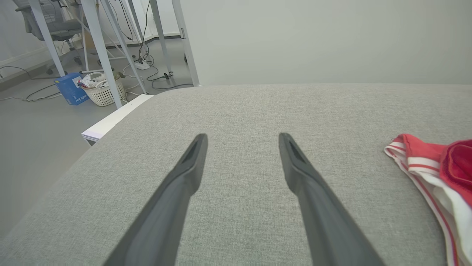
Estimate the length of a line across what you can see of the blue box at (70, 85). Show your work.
Actual size ≈ 22.5 cm
Edges: (66, 75), (79, 103)
Apparent size = √((79 - 66)² + (103 - 75)²) = 31 px
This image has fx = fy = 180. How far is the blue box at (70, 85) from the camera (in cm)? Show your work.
Depth = focal length · actual size / apparent size = 180 · 22.5 / 31 = 130.6 cm
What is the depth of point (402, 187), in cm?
17.9
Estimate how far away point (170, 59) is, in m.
1.991
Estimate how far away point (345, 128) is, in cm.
25.7
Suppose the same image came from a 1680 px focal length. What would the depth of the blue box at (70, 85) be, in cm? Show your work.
Depth = focal length · actual size / apparent size = 1680 · 22.5 / 31 = 1219.4 cm
